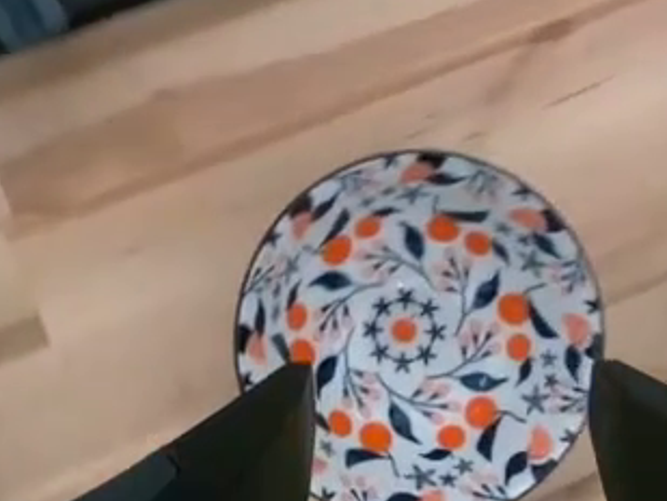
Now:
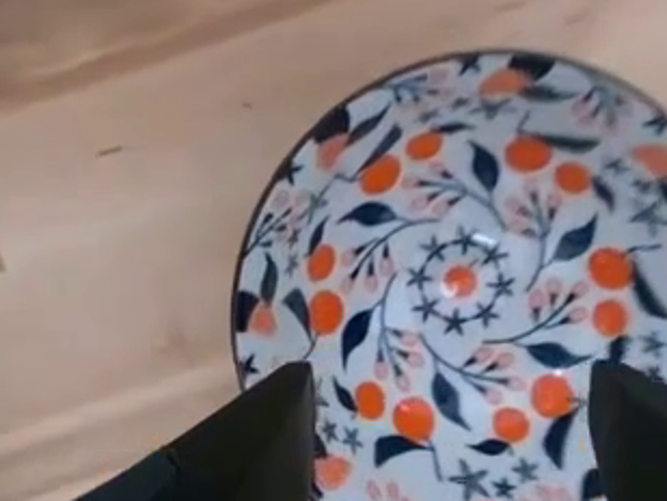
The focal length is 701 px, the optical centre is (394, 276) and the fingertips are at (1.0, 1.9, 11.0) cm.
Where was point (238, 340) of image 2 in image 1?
[239, 360]
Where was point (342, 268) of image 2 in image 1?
[312, 322]
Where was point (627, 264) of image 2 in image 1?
[524, 303]
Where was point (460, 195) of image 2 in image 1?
[398, 264]
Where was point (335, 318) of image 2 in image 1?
[310, 360]
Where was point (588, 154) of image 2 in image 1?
[484, 222]
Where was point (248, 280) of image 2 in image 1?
[245, 316]
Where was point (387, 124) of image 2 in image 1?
[338, 206]
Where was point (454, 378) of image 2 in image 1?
[405, 407]
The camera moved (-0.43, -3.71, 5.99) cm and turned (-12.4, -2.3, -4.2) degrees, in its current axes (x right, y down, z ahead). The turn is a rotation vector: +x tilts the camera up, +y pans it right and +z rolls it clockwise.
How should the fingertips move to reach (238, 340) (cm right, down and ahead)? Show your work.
Same point in image 1: (239, 360)
Lens distortion: small
With the camera's turn undone = (239, 360) rotated by (12.4, 2.3, 4.2) degrees = (268, 197)
Shift in y = 197 - 340 = -143 px
Pixels from centre = 197 - 276 = -79 px
Depth = (focal length * move down - pixels from centre * move ahead) / shift = (701 * (-3.71) - (-79) * 5.99) / (-143) = (-2600.71 - (-473.21)) / (-143) = -2127.5 / (-143) = 14.9 cm
Right of the camera = (x - centre x) * depth / focal length = (238 - 394) * 14.9 / 701 = -3.3 cm
Down from the camera = (y - centre y) * depth / focal length = (340 - 276) * 14.9 / 701 = 1.4 cm
Offset = (right, down, depth) - fingertips = (-3.3, 1.4, 14.9) - (1.0, 1.9, 11.0) = (-4.3, -0.5, 3.9) cm
Between the fingers? no
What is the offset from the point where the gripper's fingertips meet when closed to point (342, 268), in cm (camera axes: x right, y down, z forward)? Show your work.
Same point in image 1: (312, 322)
Lens distortion: small
With the camera's turn undone = (312, 322) rotated by (12.4, 2.3, 4.2) degrees = (342, 164)
Shift in y = 164 - 268 = -104 px
Pixels from centre = 164 - 276 = -112 px
Depth = (focal length * move down - pixels from centre * move ahead) / shift = (701 * (-3.71) - (-112) * 5.99) / (-104) = (-2600.71 - (-670.88)) / (-104) = -1929.83 / (-104) = 18.6 cm
Right of the camera = (x - centre x) * depth / focal length = (342 - 394) * 18.6 / 701 = -1.4 cm
Down from the camera = (y - centre y) * depth / focal length = (268 - 276) * 18.6 / 701 = -0.2 cm
Offset = (right, down, depth) - fingertips = (-1.4, -0.2, 18.6) - (1.0, 1.9, 11.0) = (-2.4, -2.1, 7.6) cm
Between the fingers? no
